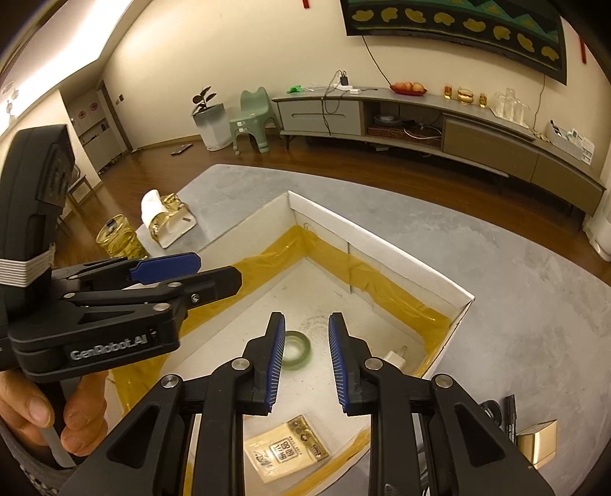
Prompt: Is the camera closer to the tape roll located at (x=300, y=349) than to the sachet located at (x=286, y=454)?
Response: No.

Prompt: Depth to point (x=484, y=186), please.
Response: Looks like 1044 millimetres.

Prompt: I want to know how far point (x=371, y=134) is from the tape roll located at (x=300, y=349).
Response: roughly 1392 millimetres

